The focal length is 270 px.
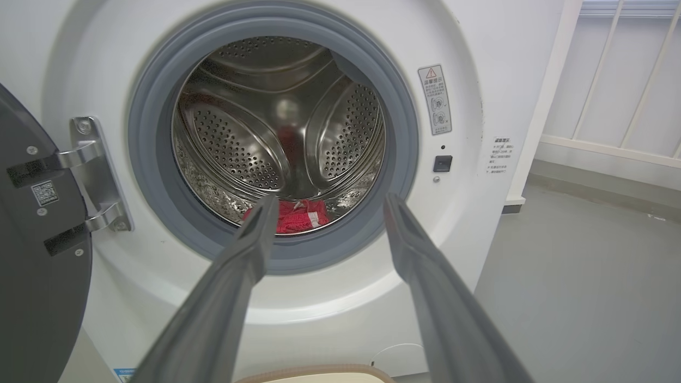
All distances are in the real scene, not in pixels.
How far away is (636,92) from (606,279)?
3.729ft

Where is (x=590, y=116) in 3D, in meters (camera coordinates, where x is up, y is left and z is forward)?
(0.414, -1.391, 1.446)

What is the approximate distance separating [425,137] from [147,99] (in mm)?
320

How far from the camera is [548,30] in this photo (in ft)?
0.92

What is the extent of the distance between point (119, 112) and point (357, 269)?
36.9 cm

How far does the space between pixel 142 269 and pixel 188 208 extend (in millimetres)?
105

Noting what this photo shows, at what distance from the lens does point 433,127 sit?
335mm

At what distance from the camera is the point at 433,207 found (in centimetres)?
38.8

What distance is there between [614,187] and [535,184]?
0.37 meters

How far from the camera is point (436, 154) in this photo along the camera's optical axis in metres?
0.35

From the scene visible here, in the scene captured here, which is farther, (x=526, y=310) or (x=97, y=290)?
(x=526, y=310)

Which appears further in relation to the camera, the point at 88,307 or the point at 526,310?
the point at 526,310

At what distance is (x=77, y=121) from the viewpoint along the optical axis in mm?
272

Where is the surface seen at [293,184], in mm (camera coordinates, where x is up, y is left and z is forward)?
(21, 143, 826)

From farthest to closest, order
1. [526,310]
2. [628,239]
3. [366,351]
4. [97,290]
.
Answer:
[628,239] → [526,310] → [366,351] → [97,290]

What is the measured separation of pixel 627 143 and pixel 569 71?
49.5 centimetres

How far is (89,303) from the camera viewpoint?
360mm

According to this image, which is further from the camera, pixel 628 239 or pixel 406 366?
pixel 628 239

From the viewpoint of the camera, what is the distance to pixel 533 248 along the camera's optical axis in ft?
3.21

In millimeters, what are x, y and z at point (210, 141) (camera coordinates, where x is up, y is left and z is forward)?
(136, 351, 713)

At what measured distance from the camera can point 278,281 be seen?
1.353 feet

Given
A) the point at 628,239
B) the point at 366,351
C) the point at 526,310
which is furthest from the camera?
the point at 628,239

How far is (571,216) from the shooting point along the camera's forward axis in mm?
1176
